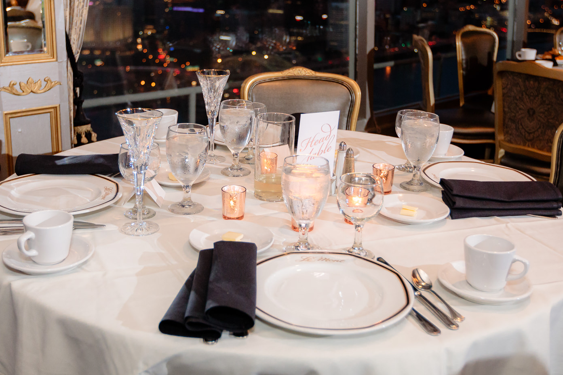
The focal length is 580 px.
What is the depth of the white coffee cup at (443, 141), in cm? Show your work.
Opposite edges: (447, 124), (440, 156)
Actual size across the view ≈ 9.6 cm
Size in the image = √((447 - 440)² + (156 - 124)²) = 33 px
Distance = focal length × actual size / size in the image = 580 × 9.6 / 33 = 168.7 cm
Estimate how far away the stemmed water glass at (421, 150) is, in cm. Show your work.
Opposite edges: (422, 111), (414, 191)
Actual size across the view ≈ 20.6 cm
Size in the image = √((422 - 414)² + (191 - 111)²) = 80 px
Distance = focal length × actual size / size in the image = 580 × 20.6 / 80 = 149.3 cm
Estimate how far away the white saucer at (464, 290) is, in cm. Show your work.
Opposite edges: (437, 272), (528, 296)
Actual size across the view ≈ 16.1 cm
Size in the image = √((528 - 437)² + (296 - 272)²) = 94 px
Distance = focal length × actual size / size in the image = 580 × 16.1 / 94 = 99.3 cm
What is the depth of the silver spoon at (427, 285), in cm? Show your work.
Opposite edges: (412, 269), (457, 322)
Actual size across the view ≈ 12.2 cm
Size in the image = √((457 - 412)² + (322 - 269)²) = 70 px
Distance = focal length × actual size / size in the image = 580 × 12.2 / 70 = 101.1 cm
